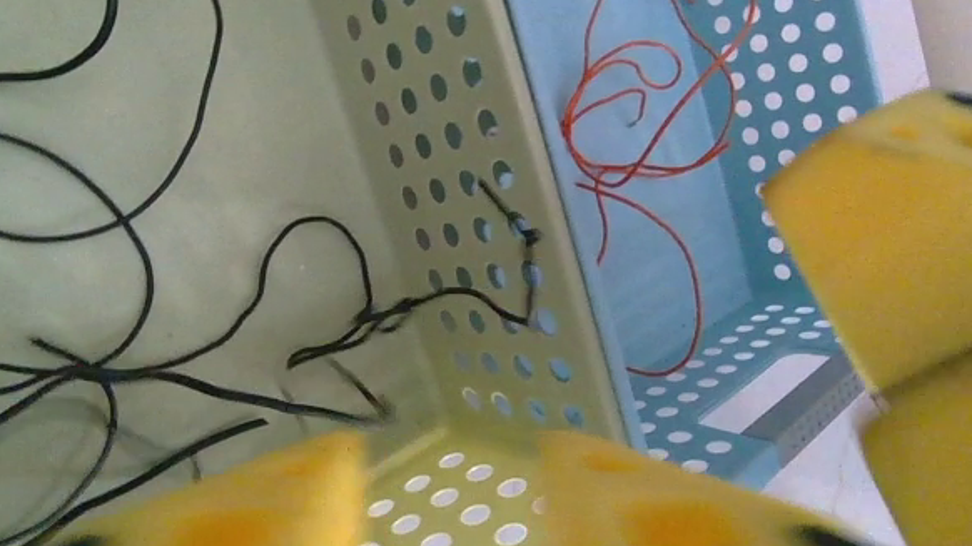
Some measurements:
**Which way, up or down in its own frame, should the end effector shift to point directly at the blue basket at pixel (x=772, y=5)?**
Up.

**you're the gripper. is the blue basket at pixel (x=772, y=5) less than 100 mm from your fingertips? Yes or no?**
No.

